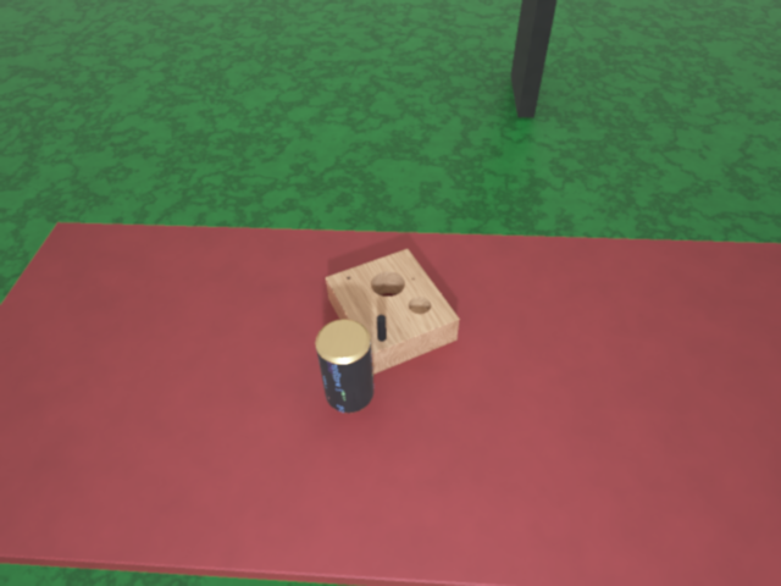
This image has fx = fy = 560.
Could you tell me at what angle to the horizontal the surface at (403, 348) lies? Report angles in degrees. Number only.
89
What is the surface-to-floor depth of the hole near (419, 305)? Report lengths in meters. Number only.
0.021
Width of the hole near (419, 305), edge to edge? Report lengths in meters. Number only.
0.033
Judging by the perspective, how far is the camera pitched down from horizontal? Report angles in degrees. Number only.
48
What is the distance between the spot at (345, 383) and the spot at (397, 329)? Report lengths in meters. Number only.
0.125
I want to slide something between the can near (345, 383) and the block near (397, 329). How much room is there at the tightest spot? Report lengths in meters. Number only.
0.007
